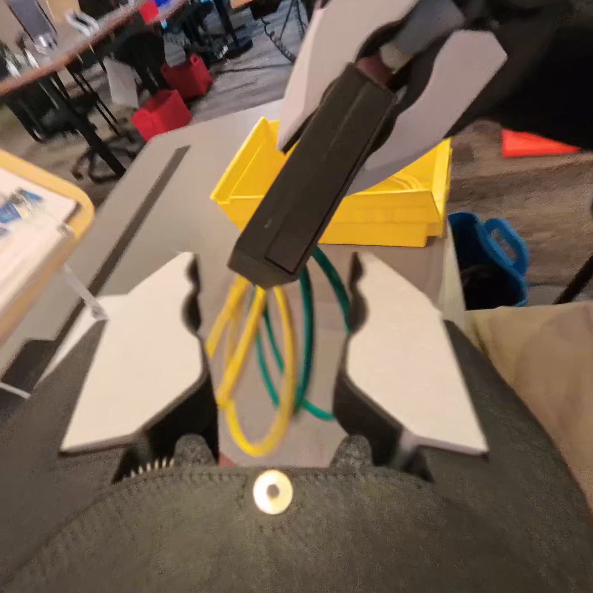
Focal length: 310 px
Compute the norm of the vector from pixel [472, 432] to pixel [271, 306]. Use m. 0.339 m
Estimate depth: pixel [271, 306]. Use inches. 15.6 in
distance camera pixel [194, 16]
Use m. 3.274 m
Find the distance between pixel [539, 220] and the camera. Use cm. 118.3 cm
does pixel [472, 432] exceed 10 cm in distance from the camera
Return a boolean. False
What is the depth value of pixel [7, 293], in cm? 29.6 cm
